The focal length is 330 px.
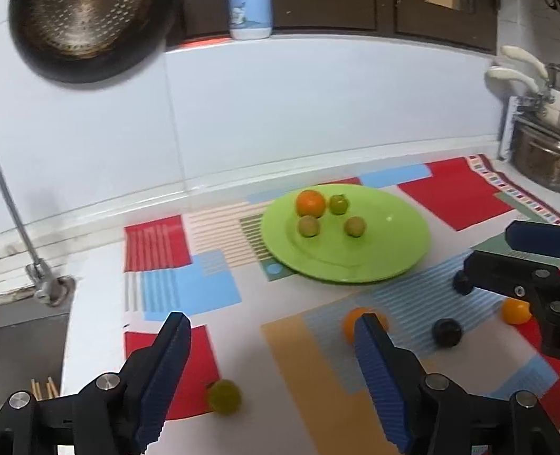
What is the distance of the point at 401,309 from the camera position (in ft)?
1.006

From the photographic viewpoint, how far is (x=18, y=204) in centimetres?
35.9

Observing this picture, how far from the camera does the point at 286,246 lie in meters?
0.382

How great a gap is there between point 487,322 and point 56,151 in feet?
1.832

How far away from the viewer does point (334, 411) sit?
0.221m

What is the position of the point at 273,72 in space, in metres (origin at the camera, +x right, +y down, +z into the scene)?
(-0.009, -0.213, 0.410)

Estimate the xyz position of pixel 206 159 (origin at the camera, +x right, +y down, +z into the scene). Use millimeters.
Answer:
(-104, -96, 443)

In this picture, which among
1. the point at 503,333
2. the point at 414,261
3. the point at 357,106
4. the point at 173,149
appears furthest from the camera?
the point at 357,106

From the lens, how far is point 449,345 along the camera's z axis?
254mm

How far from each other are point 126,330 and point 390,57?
529 millimetres

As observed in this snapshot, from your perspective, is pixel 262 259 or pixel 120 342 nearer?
pixel 120 342

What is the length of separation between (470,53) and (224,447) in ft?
2.456

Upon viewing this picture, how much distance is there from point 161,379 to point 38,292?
0.348m

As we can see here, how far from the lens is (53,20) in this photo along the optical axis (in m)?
0.237

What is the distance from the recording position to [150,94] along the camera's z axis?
367 millimetres

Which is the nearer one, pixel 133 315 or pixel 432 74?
pixel 133 315

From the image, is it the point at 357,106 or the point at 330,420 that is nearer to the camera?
the point at 330,420

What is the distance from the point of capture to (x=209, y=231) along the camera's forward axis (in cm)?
43.5

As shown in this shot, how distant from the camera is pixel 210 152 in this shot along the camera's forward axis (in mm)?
440

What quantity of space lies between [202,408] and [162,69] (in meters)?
0.379

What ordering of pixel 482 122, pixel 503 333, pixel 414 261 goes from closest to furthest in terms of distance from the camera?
pixel 503 333
pixel 414 261
pixel 482 122

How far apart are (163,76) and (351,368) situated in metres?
0.391

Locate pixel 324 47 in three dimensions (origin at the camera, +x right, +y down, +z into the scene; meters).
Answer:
(0.066, -0.259, 0.413)
